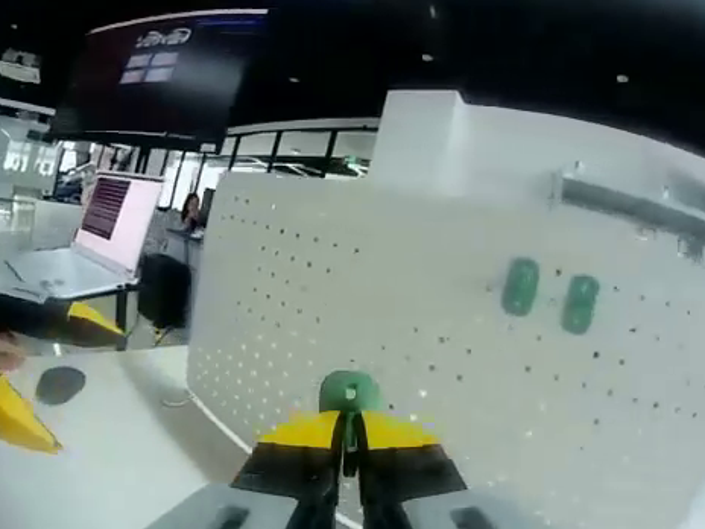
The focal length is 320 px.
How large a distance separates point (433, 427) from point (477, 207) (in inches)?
7.57

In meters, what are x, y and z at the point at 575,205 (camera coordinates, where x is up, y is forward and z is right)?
(0.439, 2.009, 1.707)

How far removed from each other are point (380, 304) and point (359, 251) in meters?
0.054

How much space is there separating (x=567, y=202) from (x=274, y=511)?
8.551 ft

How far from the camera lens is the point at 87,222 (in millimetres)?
664

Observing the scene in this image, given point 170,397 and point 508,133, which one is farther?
point 508,133

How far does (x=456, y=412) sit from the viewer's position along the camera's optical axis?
0.243 m

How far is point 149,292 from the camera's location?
2.327 meters

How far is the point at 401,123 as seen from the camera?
2.803 metres

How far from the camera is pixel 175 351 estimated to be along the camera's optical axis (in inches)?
23.26

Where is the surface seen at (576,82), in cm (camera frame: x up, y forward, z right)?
(136.7, 171.0, 171.8)

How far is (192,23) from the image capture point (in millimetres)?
518

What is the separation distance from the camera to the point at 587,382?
188 millimetres

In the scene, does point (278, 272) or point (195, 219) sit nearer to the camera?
point (278, 272)

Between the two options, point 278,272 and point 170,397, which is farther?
point 170,397

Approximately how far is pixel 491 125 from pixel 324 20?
1.707 m

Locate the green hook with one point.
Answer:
(348, 391)

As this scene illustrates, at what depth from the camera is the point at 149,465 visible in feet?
0.910
